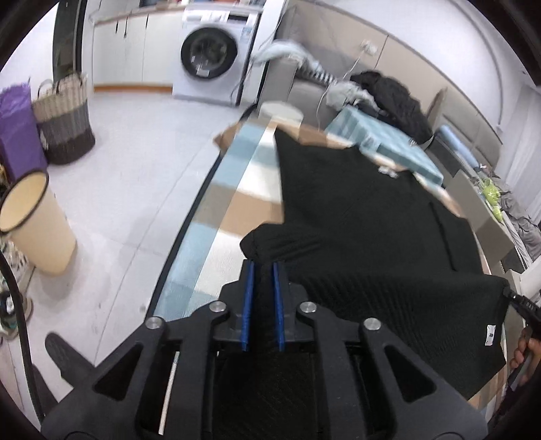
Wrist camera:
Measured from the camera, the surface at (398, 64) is 60.5 inches away.
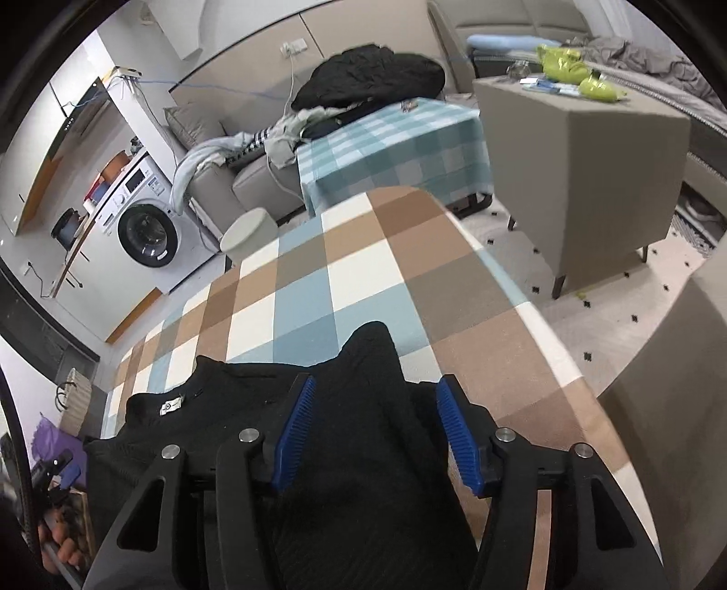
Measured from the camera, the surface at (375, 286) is 9.9 inches away.
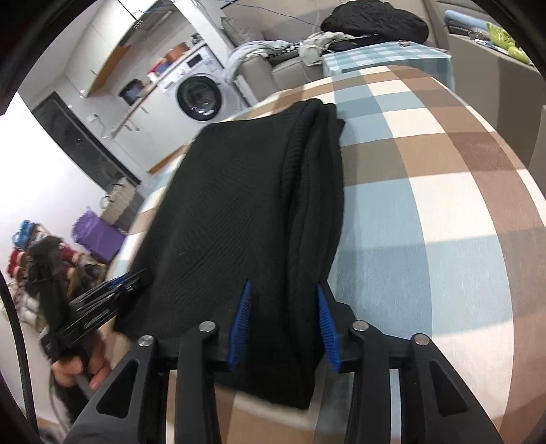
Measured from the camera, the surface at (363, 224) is 6.4 inches away.
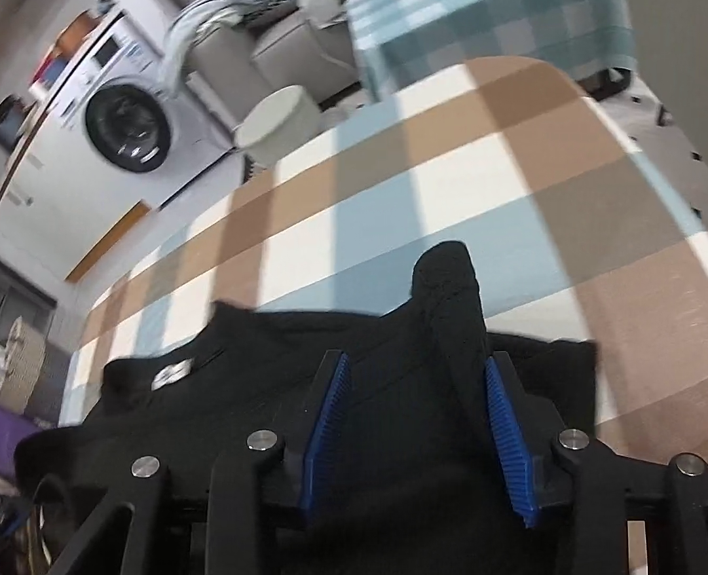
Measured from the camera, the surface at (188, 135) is 68.1 inches away.
